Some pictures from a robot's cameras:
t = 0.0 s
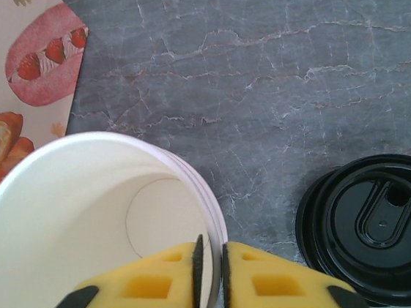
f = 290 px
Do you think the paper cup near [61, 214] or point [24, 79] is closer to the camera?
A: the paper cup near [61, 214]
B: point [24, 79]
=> A
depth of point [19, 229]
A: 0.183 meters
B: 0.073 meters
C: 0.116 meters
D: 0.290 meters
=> C
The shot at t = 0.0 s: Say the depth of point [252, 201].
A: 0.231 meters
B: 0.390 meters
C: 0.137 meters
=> A
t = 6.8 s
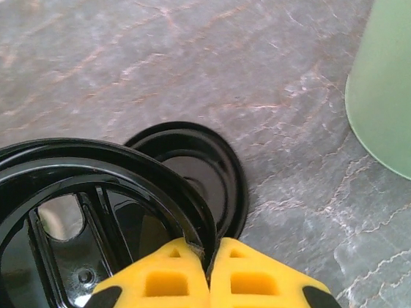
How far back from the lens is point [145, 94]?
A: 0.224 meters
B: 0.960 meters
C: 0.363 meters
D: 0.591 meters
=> A
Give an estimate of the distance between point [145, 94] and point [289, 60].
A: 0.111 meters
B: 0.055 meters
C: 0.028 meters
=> A
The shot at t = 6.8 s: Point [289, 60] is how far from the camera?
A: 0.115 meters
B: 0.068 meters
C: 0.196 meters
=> C
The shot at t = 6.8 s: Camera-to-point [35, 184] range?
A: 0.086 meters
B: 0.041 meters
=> A
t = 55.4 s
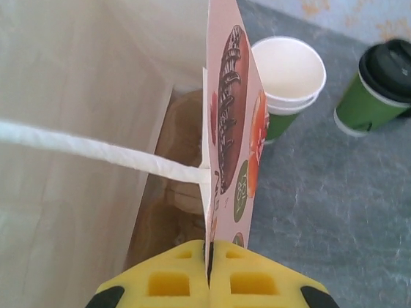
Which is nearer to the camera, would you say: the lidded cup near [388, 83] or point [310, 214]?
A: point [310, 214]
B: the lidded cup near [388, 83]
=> B
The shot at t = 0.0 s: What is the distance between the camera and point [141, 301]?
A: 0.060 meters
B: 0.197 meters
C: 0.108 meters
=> A
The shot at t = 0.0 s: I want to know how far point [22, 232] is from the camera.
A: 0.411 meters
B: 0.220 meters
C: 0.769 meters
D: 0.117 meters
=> D
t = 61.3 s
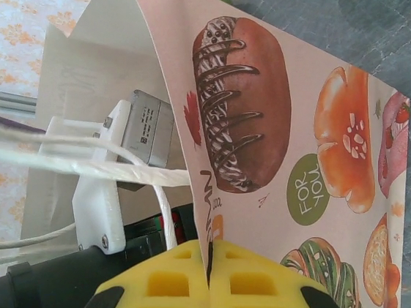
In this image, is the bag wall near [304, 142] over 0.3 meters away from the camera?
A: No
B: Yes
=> A
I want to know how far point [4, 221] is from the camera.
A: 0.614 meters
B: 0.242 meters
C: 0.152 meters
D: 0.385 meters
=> A
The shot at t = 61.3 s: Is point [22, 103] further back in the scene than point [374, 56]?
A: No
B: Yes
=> B
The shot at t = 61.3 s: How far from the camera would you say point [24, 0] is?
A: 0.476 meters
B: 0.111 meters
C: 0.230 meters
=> A
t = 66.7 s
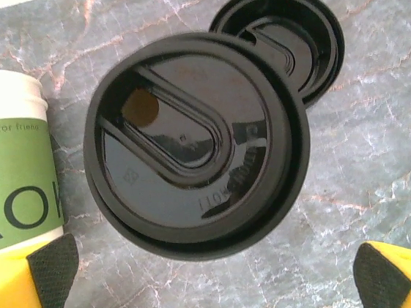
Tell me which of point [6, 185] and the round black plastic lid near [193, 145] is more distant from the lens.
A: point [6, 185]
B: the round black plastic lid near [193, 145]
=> A
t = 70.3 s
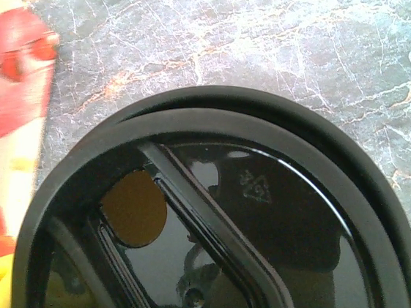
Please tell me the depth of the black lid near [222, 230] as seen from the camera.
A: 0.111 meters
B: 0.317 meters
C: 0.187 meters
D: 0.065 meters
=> D
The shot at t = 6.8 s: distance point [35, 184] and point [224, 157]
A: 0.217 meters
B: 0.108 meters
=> B
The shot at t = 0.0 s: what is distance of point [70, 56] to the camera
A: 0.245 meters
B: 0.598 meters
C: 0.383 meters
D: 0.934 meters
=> A
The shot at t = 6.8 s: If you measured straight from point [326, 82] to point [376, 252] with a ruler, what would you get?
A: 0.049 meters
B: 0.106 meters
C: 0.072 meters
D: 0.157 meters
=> B
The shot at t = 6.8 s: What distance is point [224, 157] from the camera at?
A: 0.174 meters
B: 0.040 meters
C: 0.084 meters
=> A
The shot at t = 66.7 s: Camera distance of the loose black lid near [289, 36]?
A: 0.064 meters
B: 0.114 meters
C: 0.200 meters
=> C
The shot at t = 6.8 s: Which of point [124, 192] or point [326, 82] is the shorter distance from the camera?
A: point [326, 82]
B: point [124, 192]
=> B
